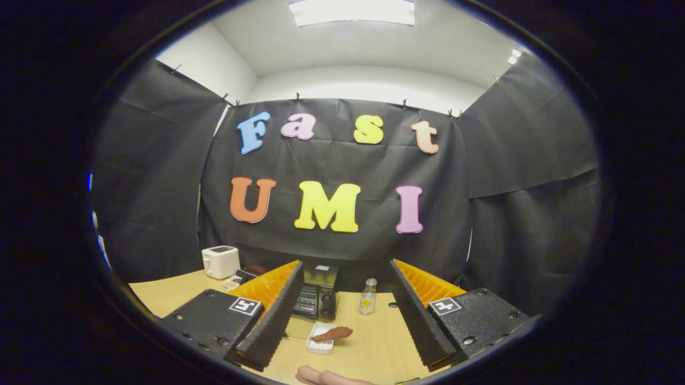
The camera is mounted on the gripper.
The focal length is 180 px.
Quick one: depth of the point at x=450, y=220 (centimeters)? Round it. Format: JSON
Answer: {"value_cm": 90}
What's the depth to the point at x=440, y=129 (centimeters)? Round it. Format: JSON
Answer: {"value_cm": 103}
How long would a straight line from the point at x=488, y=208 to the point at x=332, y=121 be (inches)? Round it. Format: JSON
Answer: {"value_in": 46}
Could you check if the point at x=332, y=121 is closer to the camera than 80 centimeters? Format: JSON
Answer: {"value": false}
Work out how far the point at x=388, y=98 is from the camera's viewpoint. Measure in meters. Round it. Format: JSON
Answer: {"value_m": 1.13}
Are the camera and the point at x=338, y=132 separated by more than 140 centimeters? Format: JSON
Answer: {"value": false}
